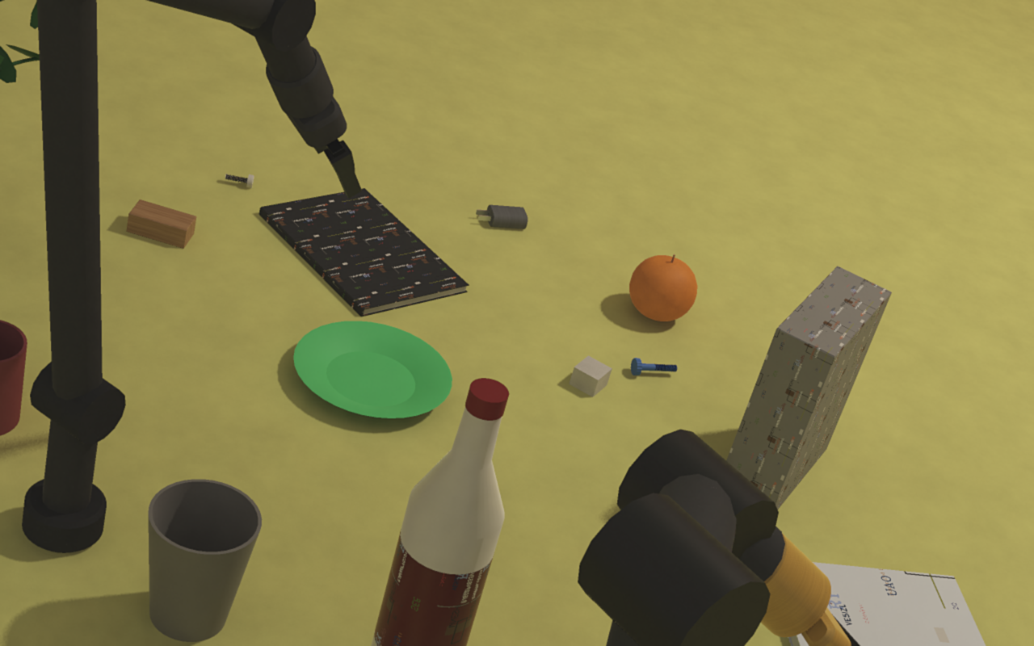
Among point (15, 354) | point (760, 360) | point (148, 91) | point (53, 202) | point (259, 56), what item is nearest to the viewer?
point (53, 202)

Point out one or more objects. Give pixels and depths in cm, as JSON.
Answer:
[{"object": "bolt", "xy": [241, 179], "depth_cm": 206.8}, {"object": "plate", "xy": [372, 369], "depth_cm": 182.9}]

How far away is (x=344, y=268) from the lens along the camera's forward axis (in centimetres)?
196.1

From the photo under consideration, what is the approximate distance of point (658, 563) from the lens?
3.614 ft

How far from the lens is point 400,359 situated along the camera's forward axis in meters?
1.852

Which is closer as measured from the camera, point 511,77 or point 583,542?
point 583,542

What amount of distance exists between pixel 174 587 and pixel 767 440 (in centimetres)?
61.3

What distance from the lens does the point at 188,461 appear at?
64.99 inches

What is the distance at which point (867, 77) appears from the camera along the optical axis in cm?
277.1

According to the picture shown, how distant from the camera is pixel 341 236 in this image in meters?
2.014

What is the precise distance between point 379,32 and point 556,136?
32.3 cm

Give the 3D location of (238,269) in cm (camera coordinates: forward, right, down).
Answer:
(193.0, -30.1, -5.8)

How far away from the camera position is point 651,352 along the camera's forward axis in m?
1.984

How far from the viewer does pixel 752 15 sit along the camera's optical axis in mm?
2869

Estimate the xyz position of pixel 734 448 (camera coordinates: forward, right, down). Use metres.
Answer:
(1.763, 0.215, 0.124)

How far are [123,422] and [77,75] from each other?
51.6cm

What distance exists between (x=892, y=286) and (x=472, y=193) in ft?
1.765

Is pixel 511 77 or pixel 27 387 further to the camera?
pixel 511 77
